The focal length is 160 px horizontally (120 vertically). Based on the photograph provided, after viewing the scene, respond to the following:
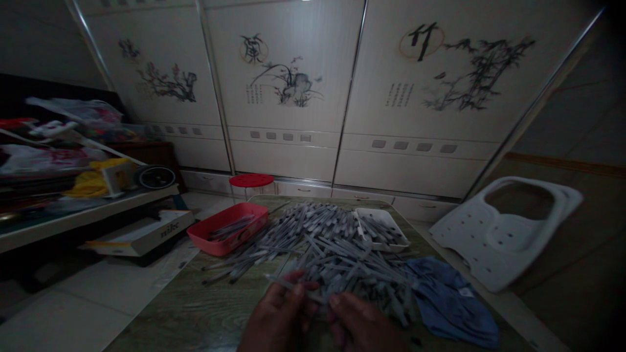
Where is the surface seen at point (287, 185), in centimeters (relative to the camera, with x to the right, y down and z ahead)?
(-24.9, 5.9, 146.1)

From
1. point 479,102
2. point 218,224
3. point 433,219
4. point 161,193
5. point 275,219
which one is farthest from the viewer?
point 433,219

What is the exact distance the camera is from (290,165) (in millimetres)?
1385

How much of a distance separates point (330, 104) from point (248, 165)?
0.988 metres

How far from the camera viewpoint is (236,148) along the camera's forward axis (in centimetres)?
144.3

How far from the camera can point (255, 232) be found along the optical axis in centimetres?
48.1

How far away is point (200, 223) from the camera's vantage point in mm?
445

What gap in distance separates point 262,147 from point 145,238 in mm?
1057

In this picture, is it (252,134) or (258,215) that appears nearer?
(258,215)

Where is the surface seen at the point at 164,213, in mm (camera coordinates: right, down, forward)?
(-1079, 311, 1125)

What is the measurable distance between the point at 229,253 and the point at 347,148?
3.526 feet

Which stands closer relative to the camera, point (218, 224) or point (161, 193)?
point (218, 224)

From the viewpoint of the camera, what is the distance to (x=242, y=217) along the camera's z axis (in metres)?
0.572

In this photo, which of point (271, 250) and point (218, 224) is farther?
point (218, 224)

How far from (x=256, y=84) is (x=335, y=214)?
130.8 cm

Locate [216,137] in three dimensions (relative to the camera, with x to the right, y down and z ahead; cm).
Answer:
(-88.5, -51.5, 140.8)

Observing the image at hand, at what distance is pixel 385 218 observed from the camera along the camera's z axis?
602mm

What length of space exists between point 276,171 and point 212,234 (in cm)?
102.9

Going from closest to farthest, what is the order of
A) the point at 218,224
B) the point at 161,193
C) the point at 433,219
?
1. the point at 218,224
2. the point at 161,193
3. the point at 433,219

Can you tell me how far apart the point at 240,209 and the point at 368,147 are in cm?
99.8

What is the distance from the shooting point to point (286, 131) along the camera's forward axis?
1.250m

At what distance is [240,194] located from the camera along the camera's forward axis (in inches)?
58.49

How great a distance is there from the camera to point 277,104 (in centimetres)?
115.3
